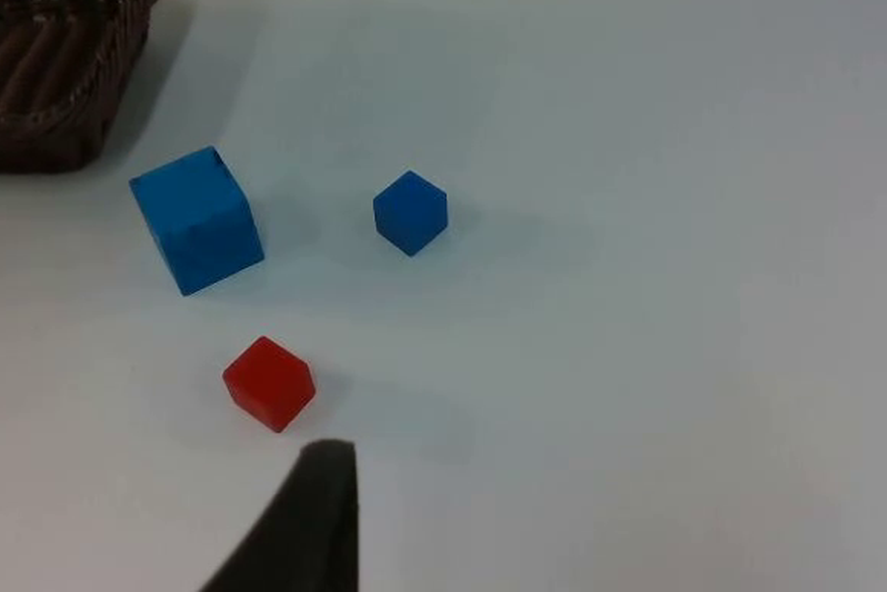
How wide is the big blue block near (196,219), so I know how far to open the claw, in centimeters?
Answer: 4.9
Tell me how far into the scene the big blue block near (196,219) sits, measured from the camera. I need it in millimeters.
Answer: 470
